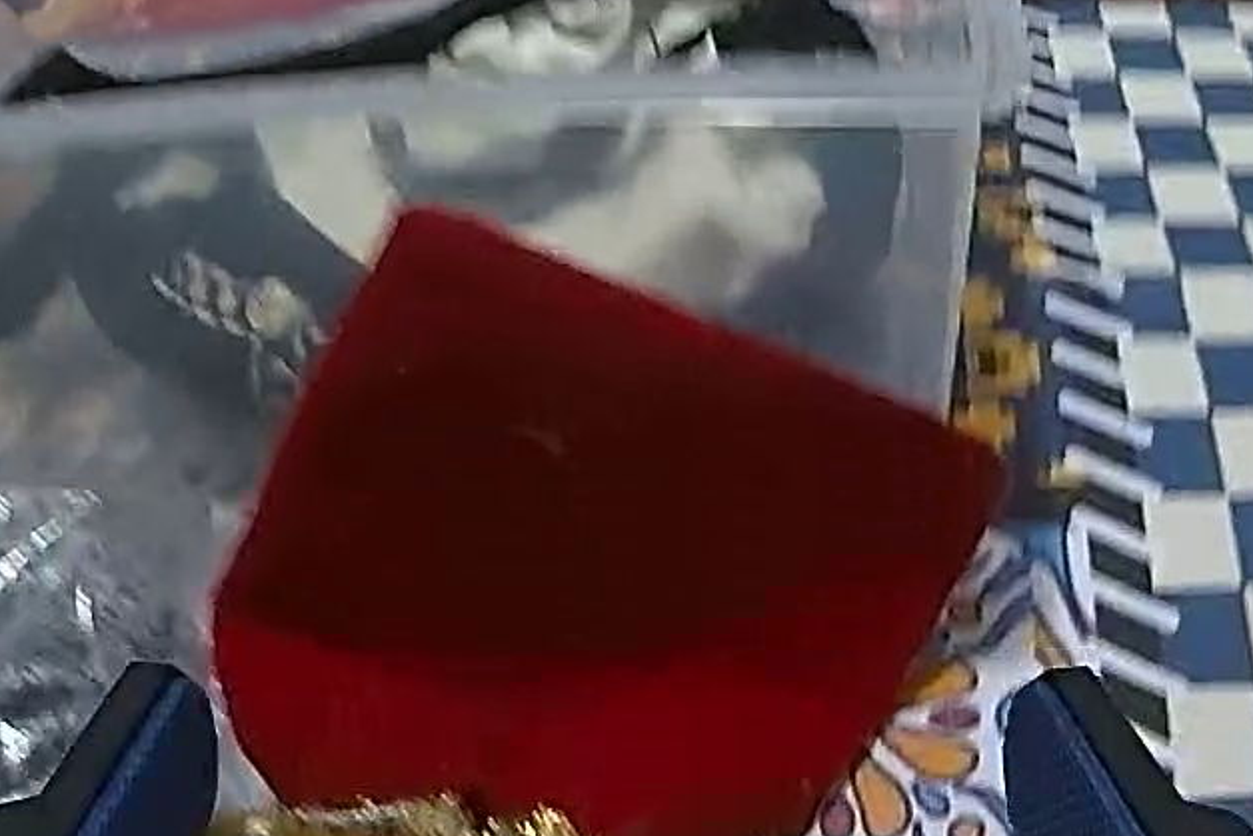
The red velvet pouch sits 0.12m from the camera.
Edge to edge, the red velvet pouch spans 0.05m.
